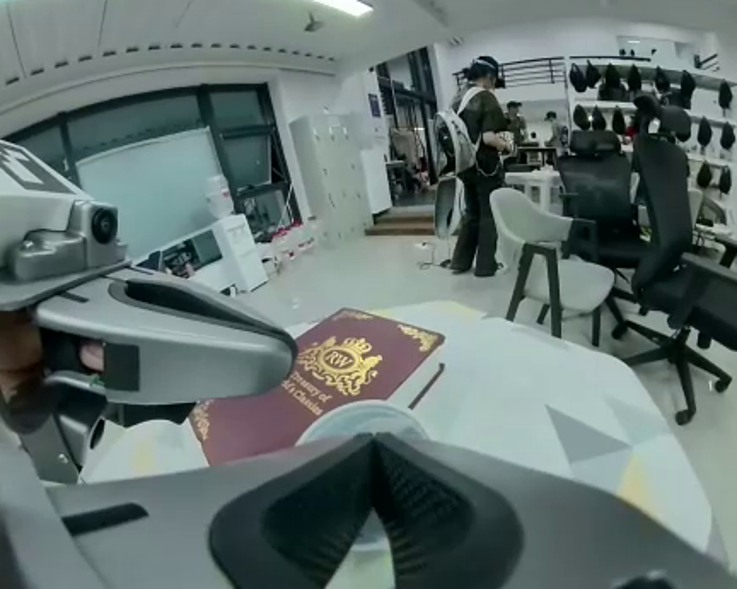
Question: Depth reading at the white chair near (555, 263)?
1. 2.4 feet 2. 0.9 feet 3. 1.5 feet
Answer: 1

Question: Depth estimate for the point at (381, 284), please.
1. 1.6 feet 2. 16.4 feet 3. 3.4 feet 4. 7.5 feet
Answer: 4

Question: Depth to the point at (222, 222), please.
1. 8.0 feet 2. 17.2 feet
Answer: 1

Question: What's the distance between the white chair near (555, 263) and the point at (497, 419)?
1. 2.5 feet 2. 5.4 feet
Answer: 1

Question: What depth does the camera see the point at (324, 130) at?
1. 21.7 feet 2. 10.1 feet 3. 4.8 feet 4. 46.2 feet
Answer: 2

Question: Which is the closer of the two, the point at (239, 128) or the point at (497, 419)?
1. the point at (497, 419) 2. the point at (239, 128)
Answer: 1

Question: Estimate depth: the point at (314, 156).
1. 22.2 feet 2. 4.7 feet 3. 10.2 feet 4. 47.9 feet
Answer: 3

